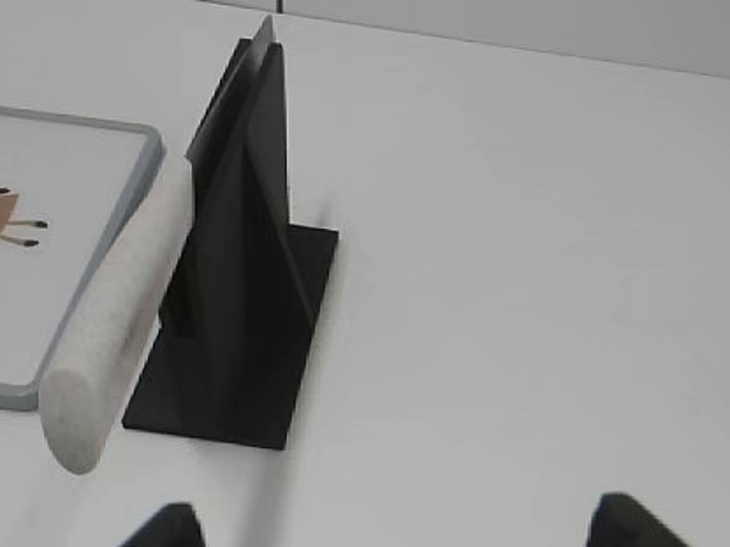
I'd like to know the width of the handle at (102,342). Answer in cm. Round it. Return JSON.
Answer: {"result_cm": 2}
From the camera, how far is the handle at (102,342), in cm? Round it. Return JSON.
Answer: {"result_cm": 25}
